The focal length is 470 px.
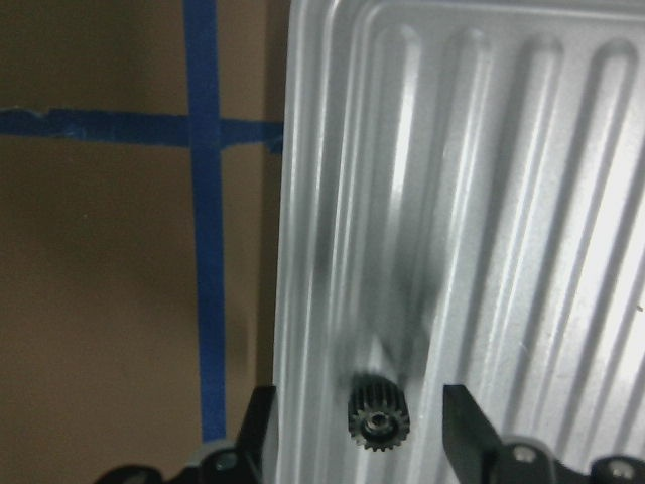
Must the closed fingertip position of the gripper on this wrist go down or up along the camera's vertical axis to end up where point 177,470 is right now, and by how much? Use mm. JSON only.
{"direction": "down", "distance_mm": 36}

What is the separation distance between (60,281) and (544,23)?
17.8 cm

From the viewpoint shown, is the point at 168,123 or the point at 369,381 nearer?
the point at 168,123

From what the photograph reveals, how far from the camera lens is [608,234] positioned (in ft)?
0.474

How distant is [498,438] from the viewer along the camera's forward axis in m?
0.119

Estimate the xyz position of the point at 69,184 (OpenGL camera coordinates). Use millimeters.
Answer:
(-87, 18, -156)

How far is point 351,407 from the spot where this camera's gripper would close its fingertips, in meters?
0.005

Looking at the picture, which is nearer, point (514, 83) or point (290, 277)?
point (514, 83)

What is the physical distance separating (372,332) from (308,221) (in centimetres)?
4.6

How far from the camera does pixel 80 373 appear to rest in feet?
0.595

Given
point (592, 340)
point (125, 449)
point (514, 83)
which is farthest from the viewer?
point (125, 449)

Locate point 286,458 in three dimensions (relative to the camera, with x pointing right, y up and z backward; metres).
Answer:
(-0.016, -0.086, -0.182)

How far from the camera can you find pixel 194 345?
0.565 feet

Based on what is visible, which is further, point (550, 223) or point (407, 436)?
point (407, 436)

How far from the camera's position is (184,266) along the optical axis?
16.2 cm

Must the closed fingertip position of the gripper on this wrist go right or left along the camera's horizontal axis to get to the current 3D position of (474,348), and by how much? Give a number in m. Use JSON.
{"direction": "right", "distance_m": 0.040}

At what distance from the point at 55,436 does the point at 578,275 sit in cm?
21.1

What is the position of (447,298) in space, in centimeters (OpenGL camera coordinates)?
(4.0, -2.0, -15.6)

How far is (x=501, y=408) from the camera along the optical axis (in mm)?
168

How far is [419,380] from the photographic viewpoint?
16.7 centimetres

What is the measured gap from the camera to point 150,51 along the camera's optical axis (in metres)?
0.140

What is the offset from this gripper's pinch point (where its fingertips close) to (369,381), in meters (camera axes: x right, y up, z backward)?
(0.004, 0.008, -0.009)

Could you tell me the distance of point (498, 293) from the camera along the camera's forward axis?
154 millimetres

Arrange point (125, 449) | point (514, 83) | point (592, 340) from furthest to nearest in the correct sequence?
1. point (125, 449)
2. point (592, 340)
3. point (514, 83)

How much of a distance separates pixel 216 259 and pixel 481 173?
0.091 meters

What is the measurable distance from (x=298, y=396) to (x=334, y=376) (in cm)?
1.6

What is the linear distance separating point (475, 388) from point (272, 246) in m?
0.088
